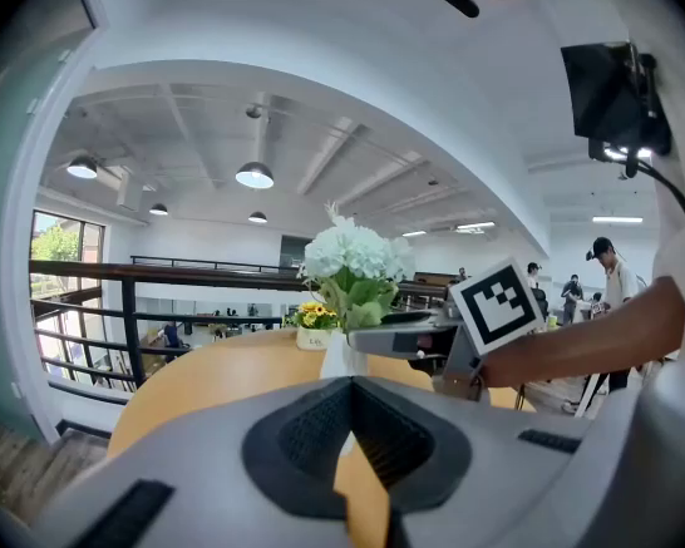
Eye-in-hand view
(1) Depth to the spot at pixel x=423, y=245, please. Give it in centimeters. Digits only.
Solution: 594.2
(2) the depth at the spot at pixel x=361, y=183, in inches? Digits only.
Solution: 189.3
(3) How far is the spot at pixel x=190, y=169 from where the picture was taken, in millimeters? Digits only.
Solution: 3532
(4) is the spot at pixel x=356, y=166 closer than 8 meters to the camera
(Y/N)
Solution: Y
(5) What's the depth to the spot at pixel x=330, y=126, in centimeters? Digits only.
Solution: 245.7
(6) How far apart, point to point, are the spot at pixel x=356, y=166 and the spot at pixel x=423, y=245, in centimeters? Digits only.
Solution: 336.2
